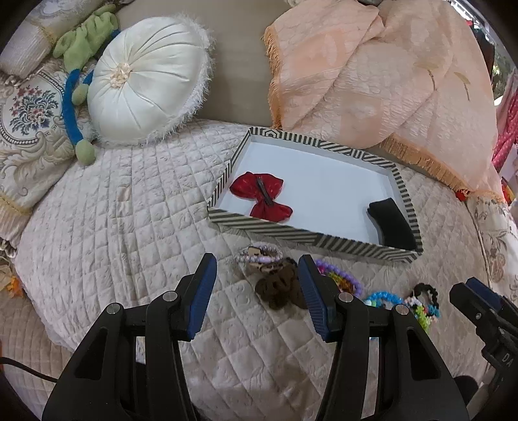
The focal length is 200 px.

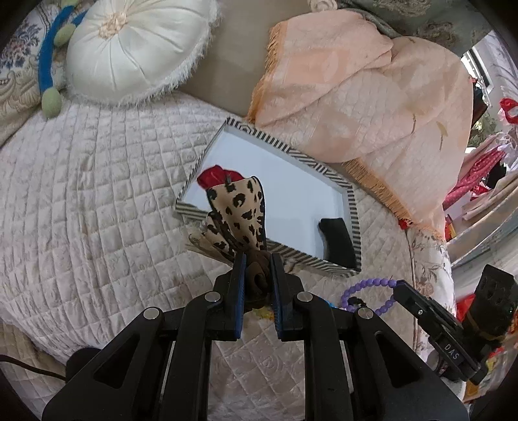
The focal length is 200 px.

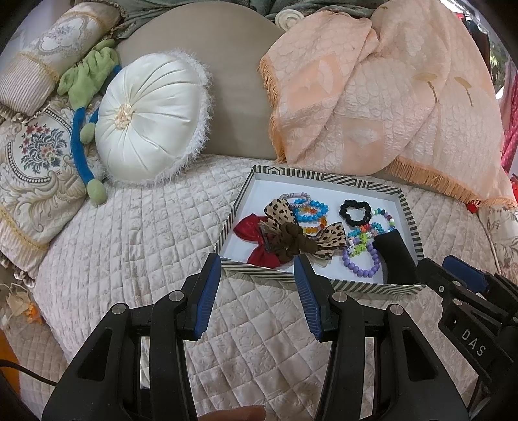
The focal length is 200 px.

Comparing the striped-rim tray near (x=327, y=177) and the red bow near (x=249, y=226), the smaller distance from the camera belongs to the red bow.
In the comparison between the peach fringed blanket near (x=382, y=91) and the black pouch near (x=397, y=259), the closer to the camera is the black pouch.
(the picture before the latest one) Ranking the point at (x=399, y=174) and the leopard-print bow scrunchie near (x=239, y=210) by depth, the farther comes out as the point at (x=399, y=174).
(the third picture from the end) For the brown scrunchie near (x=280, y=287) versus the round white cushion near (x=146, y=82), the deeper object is the round white cushion.
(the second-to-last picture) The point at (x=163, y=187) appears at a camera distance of 0.279 m.
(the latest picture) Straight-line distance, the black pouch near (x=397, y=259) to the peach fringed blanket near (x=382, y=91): 0.355 m.
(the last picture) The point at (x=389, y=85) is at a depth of 0.308 m.
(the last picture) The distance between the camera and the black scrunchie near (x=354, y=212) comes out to 0.351 m.
